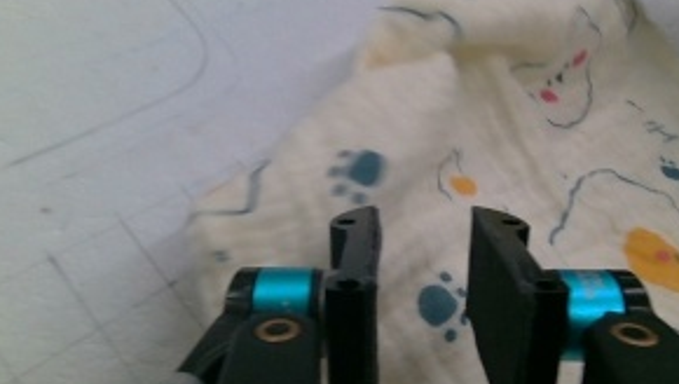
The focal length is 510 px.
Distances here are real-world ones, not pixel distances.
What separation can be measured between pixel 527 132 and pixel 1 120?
17.8 cm

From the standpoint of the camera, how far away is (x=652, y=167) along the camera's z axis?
0.215 meters

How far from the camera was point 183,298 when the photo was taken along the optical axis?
0.451 feet

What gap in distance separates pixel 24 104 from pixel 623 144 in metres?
0.228

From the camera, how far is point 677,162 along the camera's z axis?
22.2 cm

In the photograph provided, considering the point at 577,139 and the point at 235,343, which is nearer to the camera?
the point at 235,343

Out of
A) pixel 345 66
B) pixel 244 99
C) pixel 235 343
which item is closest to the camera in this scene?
pixel 235 343

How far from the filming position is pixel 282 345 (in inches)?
2.62

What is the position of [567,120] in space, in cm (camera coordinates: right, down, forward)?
(9.7, -3.0, 21.2)

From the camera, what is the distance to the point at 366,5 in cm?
23.2

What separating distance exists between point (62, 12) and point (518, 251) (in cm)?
17.7

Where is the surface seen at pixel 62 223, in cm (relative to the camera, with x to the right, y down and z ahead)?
(-7.5, 0.9, 14.2)

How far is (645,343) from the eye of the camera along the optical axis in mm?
65

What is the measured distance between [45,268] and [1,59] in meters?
0.076

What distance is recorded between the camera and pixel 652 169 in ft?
0.703

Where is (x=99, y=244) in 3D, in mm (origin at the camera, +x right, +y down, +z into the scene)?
(-65, 14, 141)

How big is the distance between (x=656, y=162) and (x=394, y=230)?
14.1 centimetres

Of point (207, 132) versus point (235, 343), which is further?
point (207, 132)

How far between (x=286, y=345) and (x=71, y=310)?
0.088m

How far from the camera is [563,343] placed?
0.237 ft

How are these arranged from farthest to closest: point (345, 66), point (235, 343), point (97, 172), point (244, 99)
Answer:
point (345, 66) → point (244, 99) → point (97, 172) → point (235, 343)

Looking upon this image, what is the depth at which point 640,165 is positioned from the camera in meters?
0.214
